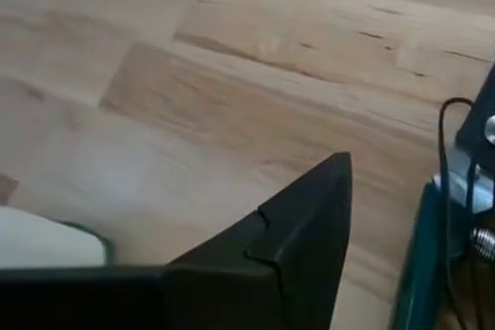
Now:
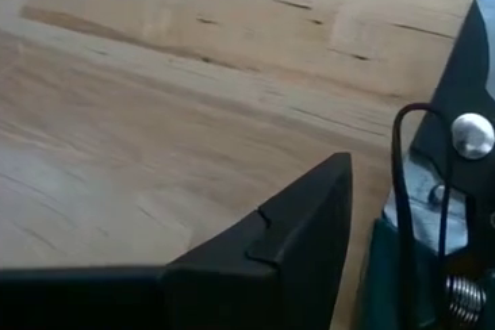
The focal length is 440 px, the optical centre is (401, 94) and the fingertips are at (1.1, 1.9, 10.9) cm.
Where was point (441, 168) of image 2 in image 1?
[477, 153]
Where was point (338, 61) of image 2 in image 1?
[403, 77]
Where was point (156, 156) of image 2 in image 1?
[266, 141]
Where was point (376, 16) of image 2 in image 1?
[432, 45]
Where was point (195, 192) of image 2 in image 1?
[293, 168]
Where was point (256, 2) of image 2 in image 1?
[343, 32]
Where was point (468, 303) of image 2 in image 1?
[488, 246]
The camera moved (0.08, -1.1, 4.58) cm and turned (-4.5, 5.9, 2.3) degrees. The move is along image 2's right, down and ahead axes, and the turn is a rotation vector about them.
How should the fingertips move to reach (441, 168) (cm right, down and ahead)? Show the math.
Match in image 1: (477, 153)
Lens distortion: small
With the camera's turn undone = (477, 153) rotated by (4.5, -5.9, -2.3) degrees = (432, 115)
Disparity in y = 115 - 168 = -53 px
Pixels from centre = 115 - 94 = 21 px
Depth = (focal length * move down - pixels from centre * move ahead) / disparity = (440 * (-1.1) - 21 * 4.58) / (-53) = (-484 - 96.18) / (-53) = -580.18 / (-53) = 10.9 cm
Right of the camera = (x - centre x) * depth / focal length = (441 - 401) * 10.9 / 440 = 1.0 cm
Down from the camera = (y - centre y) * depth / focal length = (168 - 94) * 10.9 / 440 = 1.8 cm
Offset = (right, down, depth) - fingertips = (1.0, 1.8, 10.9) - (1.1, 1.9, 10.9) = (-0.1, -0.1, 0.0) cm
Between the fingers? yes
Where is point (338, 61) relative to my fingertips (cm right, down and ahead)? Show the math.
Match in image 1: (403, 77)
Lens distortion: small
With the camera's turn undone = (403, 77) rotated by (4.5, -5.9, -2.3) degrees = (356, 43)
Disparity in x = 356 - 338 = 18 px
Pixels from centre = 356 - 401 = -45 px
Depth = (focal length * move right - pixels from centre * move ahead) / disparity = (440 * 0.08 - (-45) * 4.58) / 18 = (35.2 - (-206.1)) / 18 = 241.3 / 18 = 13.4 cm
Right of the camera = (x - centre x) * depth / focal length = (338 - 401) * 13.4 / 440 = -1.9 cm
Down from the camera = (y - centre y) * depth / focal length = (61 - 94) * 13.4 / 440 = -1.0 cm
Offset = (right, down, depth) - fingertips = (-1.9, -1.0, 13.4) - (1.1, 1.9, 10.9) = (-3.0, -2.9, 2.5) cm
Between the fingers? no
